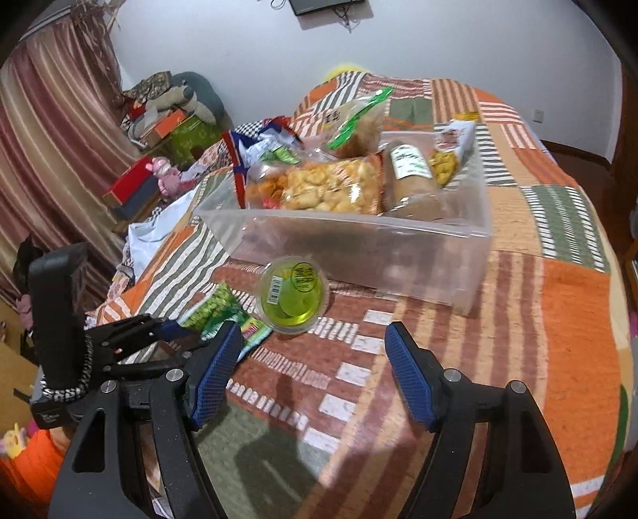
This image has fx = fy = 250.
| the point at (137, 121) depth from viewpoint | 1243 mm |
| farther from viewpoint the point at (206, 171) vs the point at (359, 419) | the point at (206, 171) |
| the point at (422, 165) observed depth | 164 mm |
